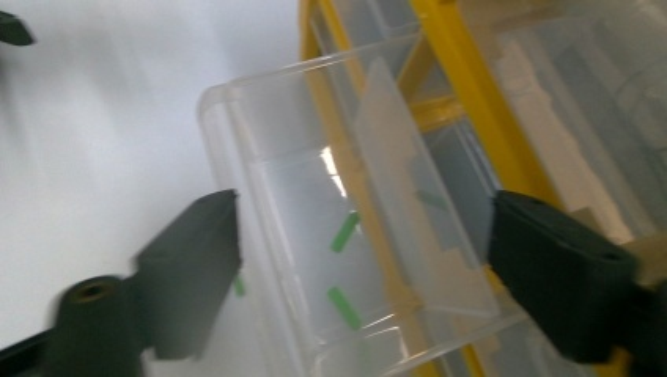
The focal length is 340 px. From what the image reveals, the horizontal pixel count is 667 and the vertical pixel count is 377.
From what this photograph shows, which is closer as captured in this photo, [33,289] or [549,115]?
[549,115]

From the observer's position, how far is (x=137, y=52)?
356mm

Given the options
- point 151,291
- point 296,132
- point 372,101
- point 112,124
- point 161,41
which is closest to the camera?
point 151,291

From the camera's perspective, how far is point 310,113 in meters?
0.176

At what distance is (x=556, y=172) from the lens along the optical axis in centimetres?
12.0

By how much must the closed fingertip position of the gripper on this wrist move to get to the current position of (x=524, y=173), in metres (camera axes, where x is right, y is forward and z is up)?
(0.056, 0.003, 0.011)

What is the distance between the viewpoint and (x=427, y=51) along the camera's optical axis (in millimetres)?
160

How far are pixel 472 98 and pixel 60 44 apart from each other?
414 millimetres

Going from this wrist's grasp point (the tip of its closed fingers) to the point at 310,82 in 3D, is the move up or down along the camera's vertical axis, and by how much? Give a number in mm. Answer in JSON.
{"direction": "up", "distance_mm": 53}

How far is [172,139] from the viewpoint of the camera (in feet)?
1.085

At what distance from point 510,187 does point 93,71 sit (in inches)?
15.56

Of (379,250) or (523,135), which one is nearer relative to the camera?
(523,135)

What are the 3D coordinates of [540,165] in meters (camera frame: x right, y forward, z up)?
(0.071, 0.117, 0.008)

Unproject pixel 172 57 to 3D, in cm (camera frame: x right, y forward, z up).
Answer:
(-17.0, 35.9, 13.8)

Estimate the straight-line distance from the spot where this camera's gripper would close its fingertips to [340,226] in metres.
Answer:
0.210

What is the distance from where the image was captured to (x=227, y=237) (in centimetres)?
8.2

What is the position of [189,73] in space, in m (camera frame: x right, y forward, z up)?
(-0.150, 0.355, 0.120)

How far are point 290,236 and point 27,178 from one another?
239 millimetres

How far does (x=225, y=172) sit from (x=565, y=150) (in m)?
0.127

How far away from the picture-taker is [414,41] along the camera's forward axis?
155 millimetres

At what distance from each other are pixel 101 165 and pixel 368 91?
0.276 m

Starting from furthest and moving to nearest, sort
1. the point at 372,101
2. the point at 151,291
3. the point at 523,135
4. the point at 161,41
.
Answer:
1. the point at 161,41
2. the point at 372,101
3. the point at 523,135
4. the point at 151,291

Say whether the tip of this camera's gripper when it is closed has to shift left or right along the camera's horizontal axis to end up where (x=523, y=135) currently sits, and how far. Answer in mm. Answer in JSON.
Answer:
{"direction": "right", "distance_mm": 58}

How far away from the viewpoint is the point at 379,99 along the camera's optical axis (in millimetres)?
159

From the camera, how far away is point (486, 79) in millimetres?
126

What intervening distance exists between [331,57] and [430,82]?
0.078 metres
